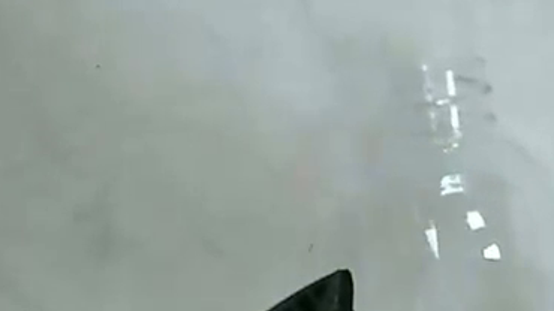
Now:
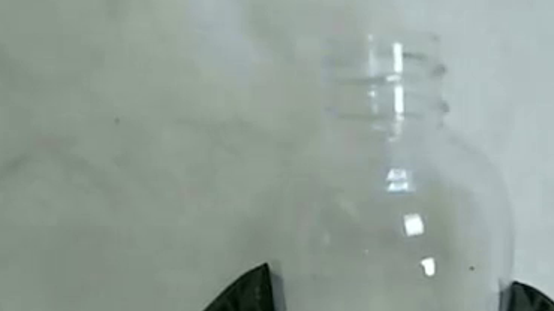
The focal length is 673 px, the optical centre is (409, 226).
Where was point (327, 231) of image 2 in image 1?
out of view
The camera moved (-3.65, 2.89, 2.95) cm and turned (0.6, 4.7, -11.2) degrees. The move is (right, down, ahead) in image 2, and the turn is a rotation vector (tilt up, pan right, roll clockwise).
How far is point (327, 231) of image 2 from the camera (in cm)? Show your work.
Match in image 1: out of view, so can't triangulate
Depth ≈ 13.4 cm
